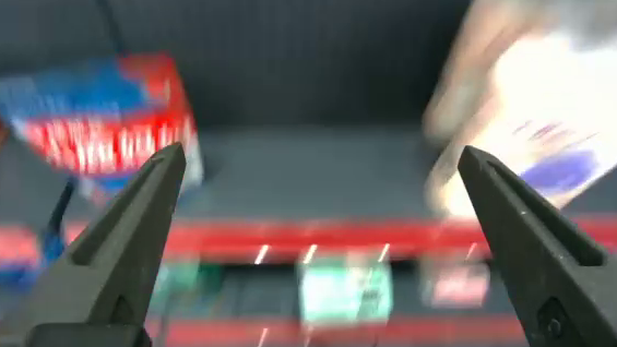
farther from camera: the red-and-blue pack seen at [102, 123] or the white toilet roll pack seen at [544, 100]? red-and-blue pack
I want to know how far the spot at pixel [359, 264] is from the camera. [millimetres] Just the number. 692
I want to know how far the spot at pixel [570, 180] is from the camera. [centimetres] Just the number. 31.5
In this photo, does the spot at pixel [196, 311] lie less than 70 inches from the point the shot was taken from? Yep.
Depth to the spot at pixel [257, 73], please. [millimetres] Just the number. 519
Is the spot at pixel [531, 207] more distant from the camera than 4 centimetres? Yep.
